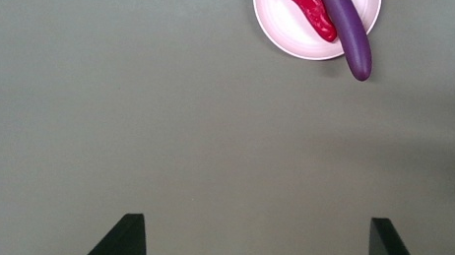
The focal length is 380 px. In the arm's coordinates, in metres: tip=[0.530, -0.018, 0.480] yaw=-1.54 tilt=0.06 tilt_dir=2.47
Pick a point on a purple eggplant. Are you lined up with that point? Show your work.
Purple eggplant: pixel (337, 8)
Where the gripper would land: (286, 94)
Offset right in the image ≈ 0.077 m
Offset up in the image ≈ 0.135 m
Image right, in the arm's axes = (cos(yaw), sin(yaw)) = (cos(-1.54), sin(-1.54)) = (0.031, -1.000)
Image up, in the arm's axes = (-sin(yaw), cos(yaw)) = (1.000, 0.031)
Move = offset right * image right + offset up * image up = 0.077 * (0.031, -1.000) + 0.135 * (1.000, 0.031) = (0.137, -0.073) m
New position = tip + move = (0.530, -0.018) + (0.137, -0.073) = (0.667, -0.091) m
Length of the move = sqrt(0.137^2 + (-0.073)^2) = 0.155 m
Lined up (within 0.02 m)? 0.155 >= 0.02, so no
